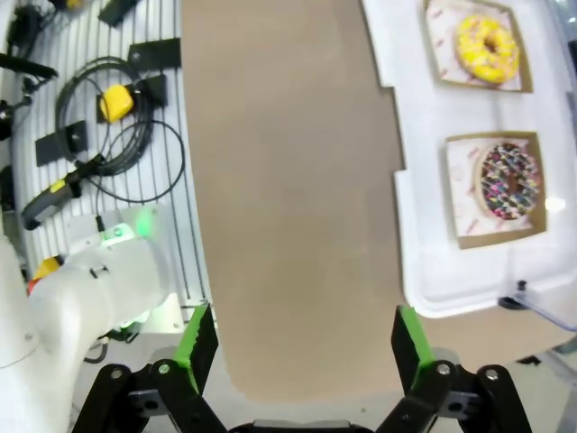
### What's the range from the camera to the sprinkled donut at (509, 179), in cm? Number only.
32.1

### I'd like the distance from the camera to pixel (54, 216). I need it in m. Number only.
0.558

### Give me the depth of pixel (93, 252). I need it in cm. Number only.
43.9

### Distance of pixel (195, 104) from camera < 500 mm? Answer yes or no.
Yes

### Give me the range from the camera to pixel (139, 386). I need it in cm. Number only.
9.0

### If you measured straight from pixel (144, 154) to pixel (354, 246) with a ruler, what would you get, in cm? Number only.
40.3

